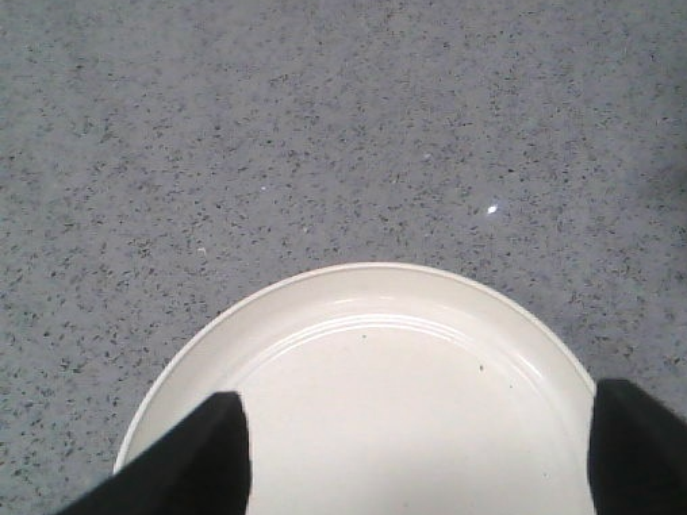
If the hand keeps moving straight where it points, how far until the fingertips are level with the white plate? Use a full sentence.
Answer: Counting only the direction the gripper points, the white plate is ahead of the jaw tips by 14.7 cm.
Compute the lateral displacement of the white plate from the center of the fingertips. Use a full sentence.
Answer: I need to move sideways to line up with the white plate, and the move is 0.3 cm right.
